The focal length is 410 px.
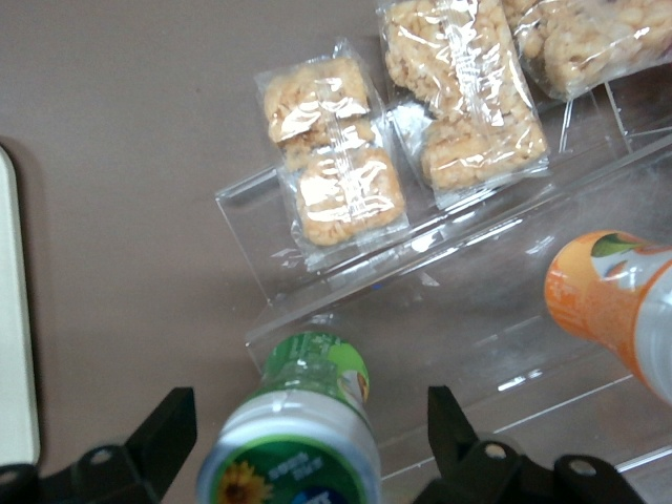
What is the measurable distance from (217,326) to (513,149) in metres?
0.22

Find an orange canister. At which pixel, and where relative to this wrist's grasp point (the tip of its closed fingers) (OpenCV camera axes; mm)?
(614, 305), offset (100, -36, -22)

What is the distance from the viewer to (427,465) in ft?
0.96

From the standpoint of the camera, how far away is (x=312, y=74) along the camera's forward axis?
226mm

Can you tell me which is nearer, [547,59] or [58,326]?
[547,59]

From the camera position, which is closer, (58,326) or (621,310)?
(621,310)

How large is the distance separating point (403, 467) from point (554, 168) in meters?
0.23

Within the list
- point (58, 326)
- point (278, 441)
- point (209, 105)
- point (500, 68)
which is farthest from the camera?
point (58, 326)

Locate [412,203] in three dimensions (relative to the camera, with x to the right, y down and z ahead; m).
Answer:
(0.046, -0.032, 0.259)

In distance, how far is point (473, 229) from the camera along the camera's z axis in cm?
26.3

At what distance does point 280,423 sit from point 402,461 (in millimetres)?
218

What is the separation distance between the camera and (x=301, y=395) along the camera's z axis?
0.12 m

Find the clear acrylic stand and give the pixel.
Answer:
(477, 347)

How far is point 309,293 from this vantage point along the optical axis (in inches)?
11.14

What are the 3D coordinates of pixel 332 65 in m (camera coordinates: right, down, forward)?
(-0.005, -0.105, 0.226)

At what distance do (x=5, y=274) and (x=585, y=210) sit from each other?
0.41m

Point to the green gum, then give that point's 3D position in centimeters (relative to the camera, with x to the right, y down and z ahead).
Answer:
(312,370), at (-1.1, 4.4, 15.2)

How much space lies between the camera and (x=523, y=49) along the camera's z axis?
224 mm

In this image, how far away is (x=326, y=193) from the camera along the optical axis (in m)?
0.22

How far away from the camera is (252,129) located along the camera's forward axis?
27.4 centimetres
